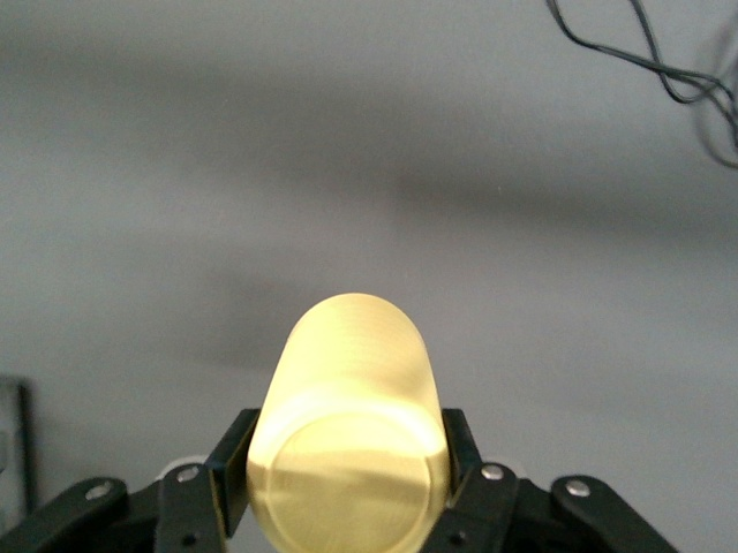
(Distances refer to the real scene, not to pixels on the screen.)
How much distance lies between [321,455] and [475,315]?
0.971ft

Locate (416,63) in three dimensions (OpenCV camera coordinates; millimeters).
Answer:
(37, -180, 372)

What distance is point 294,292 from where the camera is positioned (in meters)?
0.410

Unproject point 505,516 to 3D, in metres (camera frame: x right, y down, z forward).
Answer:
(0.029, 0.051, 0.095)

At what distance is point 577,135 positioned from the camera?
0.376m

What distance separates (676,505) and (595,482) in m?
0.439

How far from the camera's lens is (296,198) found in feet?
1.297

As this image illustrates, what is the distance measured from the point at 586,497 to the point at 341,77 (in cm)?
36.1

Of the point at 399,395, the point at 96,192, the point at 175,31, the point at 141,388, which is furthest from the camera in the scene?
the point at 141,388

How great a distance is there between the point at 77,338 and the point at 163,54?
0.276 metres

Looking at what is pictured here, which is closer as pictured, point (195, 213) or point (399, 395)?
point (399, 395)

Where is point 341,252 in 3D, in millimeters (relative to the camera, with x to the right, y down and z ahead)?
(-27, -23, 402)

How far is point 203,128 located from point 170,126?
3.0 cm

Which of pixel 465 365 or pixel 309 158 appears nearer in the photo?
pixel 309 158

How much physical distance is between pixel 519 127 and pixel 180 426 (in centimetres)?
42.3

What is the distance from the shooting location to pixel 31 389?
44.0 cm

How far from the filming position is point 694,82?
364mm

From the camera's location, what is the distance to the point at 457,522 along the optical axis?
89 millimetres

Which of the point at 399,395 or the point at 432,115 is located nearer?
the point at 399,395

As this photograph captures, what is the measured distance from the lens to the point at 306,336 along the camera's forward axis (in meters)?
0.175

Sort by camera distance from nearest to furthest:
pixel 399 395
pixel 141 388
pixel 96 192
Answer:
pixel 399 395 → pixel 96 192 → pixel 141 388

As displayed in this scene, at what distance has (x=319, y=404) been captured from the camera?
129 mm

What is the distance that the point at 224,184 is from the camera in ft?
1.301
